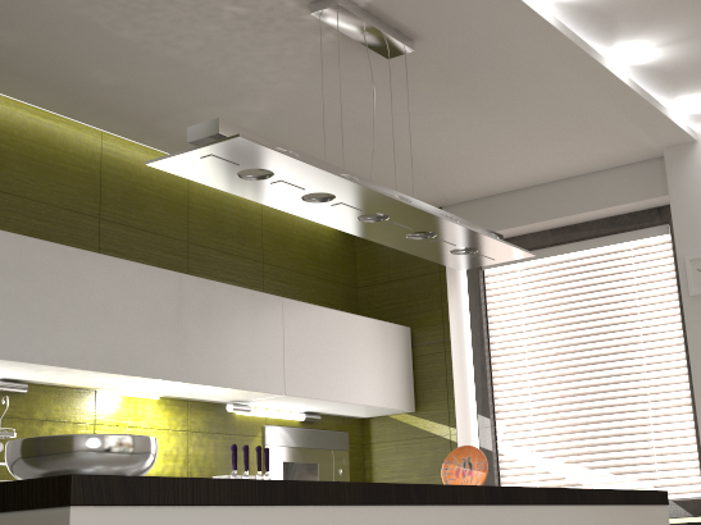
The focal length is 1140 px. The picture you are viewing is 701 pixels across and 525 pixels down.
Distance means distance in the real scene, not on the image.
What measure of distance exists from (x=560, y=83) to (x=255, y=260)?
182cm

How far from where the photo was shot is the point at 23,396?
422 centimetres

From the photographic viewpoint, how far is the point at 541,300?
571 cm

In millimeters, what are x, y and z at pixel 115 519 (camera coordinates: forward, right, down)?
(2072, -416, 456)

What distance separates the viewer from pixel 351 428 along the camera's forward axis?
19.3 ft

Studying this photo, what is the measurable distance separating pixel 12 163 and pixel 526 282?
2645 mm

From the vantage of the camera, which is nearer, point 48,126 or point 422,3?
point 422,3

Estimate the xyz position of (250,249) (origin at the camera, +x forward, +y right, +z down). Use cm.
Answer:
(545, -47, -7)

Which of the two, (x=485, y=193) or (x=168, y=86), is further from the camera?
(x=485, y=193)

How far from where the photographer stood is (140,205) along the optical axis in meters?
4.88

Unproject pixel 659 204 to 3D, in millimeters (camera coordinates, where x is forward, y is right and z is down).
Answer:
(5349, 1472, -277)

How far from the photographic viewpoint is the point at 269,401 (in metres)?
5.11

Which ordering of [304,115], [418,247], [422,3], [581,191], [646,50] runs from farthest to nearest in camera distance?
[581,191], [304,115], [646,50], [418,247], [422,3]

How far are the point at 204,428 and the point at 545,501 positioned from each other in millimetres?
1935

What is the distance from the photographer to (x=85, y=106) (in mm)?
4399

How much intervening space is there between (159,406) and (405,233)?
154cm

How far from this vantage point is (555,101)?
452 cm

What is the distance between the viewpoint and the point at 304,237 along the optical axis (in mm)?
5826

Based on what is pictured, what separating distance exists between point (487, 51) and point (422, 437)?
2.37 m

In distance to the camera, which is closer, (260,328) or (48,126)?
(48,126)

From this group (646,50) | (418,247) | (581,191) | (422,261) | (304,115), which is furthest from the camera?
(422,261)

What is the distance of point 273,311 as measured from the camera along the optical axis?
16.3 feet

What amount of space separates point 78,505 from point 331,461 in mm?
3724
